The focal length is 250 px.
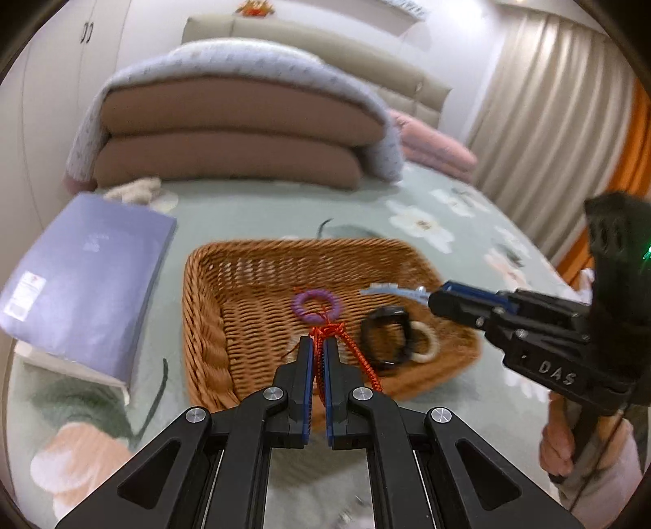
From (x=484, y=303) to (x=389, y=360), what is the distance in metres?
0.14

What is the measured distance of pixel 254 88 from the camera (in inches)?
14.59

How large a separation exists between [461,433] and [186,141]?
1.773 ft

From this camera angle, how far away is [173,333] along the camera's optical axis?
0.733 feet

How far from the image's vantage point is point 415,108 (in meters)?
1.45

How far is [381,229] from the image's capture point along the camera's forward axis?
493 millimetres

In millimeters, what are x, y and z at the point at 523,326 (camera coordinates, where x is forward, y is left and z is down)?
(91, -99, 23)

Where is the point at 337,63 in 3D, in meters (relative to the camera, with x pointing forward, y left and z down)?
(1.138, -0.106, -1.340)

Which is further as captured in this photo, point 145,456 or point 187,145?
point 187,145

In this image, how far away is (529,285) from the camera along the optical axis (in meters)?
0.57

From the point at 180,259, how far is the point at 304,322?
0.19m

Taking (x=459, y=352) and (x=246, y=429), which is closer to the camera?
(x=246, y=429)

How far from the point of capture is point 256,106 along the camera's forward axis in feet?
1.29

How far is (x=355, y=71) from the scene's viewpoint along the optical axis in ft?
3.94

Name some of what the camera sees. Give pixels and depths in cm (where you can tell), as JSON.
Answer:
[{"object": "basket", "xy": [212, 326], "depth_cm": 20.5}, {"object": "red cord", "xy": [358, 358]}]

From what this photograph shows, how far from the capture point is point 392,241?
1.092 feet

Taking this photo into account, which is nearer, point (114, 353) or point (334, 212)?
point (114, 353)

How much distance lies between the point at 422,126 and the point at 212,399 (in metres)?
1.41
